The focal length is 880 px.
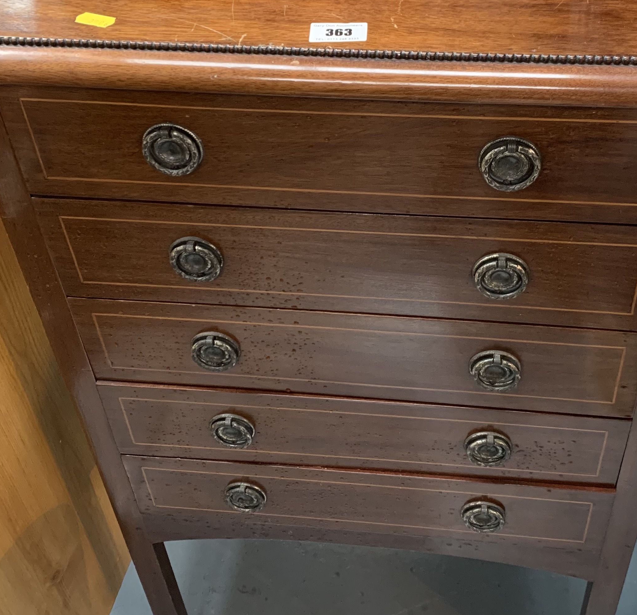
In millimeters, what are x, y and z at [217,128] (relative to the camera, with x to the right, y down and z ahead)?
(-84, -149, 729)

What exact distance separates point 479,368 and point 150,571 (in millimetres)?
614

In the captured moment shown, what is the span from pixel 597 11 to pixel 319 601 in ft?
3.41

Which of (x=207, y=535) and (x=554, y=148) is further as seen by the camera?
(x=207, y=535)

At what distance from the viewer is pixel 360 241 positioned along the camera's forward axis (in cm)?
79

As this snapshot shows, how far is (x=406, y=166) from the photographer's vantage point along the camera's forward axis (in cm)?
72

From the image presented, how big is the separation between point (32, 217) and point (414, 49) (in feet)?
1.29

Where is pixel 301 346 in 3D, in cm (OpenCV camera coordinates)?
(-2, 4, 90)

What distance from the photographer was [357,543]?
1132 mm

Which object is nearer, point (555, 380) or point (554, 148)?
point (554, 148)

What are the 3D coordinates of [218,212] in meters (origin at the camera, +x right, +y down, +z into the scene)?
(-0.09, -0.09, 0.79)

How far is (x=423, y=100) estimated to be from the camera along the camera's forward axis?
0.66 m

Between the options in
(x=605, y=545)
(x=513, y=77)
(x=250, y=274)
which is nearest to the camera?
(x=513, y=77)

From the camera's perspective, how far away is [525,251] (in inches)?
30.0

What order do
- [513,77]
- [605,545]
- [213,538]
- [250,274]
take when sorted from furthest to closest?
[213,538], [605,545], [250,274], [513,77]

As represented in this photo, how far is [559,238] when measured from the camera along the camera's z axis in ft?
2.45

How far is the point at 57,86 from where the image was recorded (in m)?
0.72

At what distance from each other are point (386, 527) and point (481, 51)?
638 mm

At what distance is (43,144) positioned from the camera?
77 cm

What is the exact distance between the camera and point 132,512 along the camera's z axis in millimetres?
1146

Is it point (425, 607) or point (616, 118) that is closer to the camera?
point (616, 118)

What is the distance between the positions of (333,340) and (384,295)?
86 millimetres

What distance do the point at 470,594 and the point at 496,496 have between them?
0.47 meters
